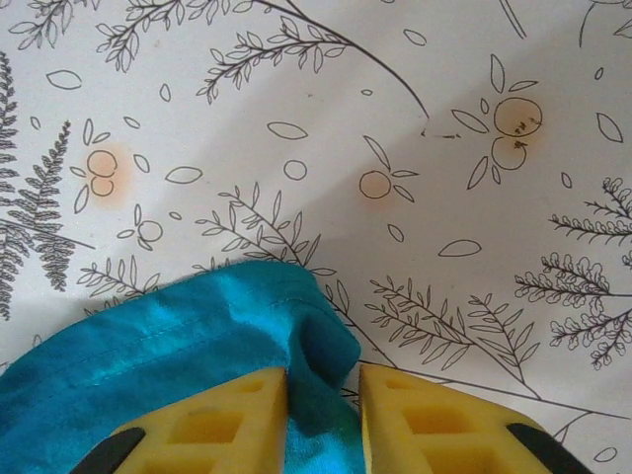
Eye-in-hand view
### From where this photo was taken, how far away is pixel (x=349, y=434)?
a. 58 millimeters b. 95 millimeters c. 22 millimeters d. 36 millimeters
b

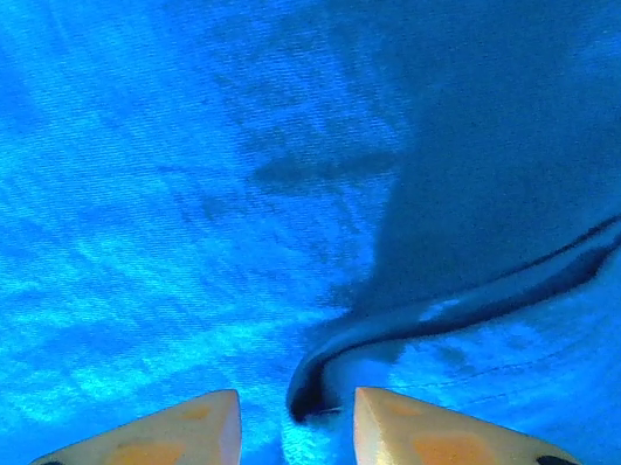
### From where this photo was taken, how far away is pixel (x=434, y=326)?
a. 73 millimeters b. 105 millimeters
b

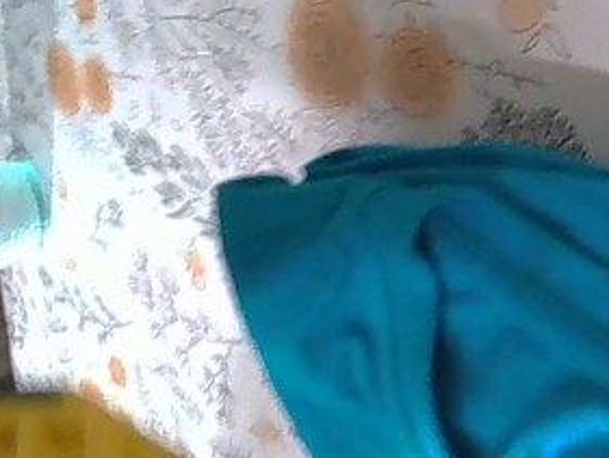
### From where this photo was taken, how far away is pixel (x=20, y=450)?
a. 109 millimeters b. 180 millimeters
b

